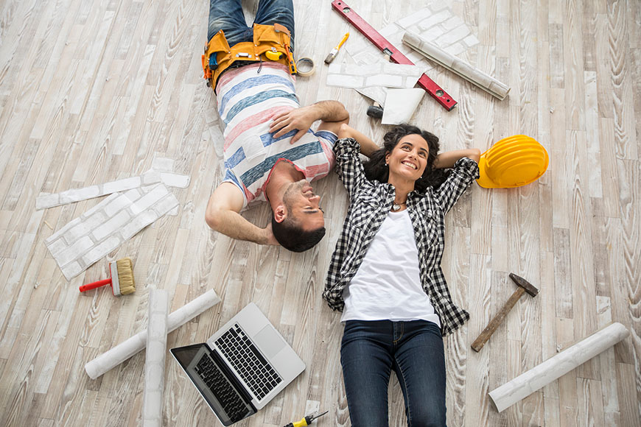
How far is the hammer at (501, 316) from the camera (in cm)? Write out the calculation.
Edge pixels: (519, 276), (477, 352)
True size across the line of sight ≈ 38.4 cm
Apparent size = √((519 - 477)² + (352 - 276)²) = 87 px
Focal length ≈ 440 px
Depth = focal length · true size / apparent size = 440 · 38.4 / 87 = 194.2 cm
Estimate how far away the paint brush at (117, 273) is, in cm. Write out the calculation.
Edge pixels: (79, 287), (135, 287)
True size across the line of sight ≈ 26.1 cm
Apparent size = 135 - 79 = 56 px
Depth = focal length · true size / apparent size = 440 · 26.1 / 56 = 205.1 cm
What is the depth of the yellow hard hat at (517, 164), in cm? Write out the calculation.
Edge pixels: (478, 163), (549, 163)
True size across the line of sight ≈ 31.7 cm
Apparent size = 549 - 478 = 71 px
Depth = focal length · true size / apparent size = 440 · 31.7 / 71 = 196.5 cm
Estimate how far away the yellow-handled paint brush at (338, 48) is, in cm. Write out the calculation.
Edge pixels: (349, 32), (325, 64)
True size across the line of sight ≈ 22.3 cm
Apparent size = √((349 - 325)² + (64 - 32)²) = 40 px
Depth = focal length · true size / apparent size = 440 · 22.3 / 40 = 245.3 cm
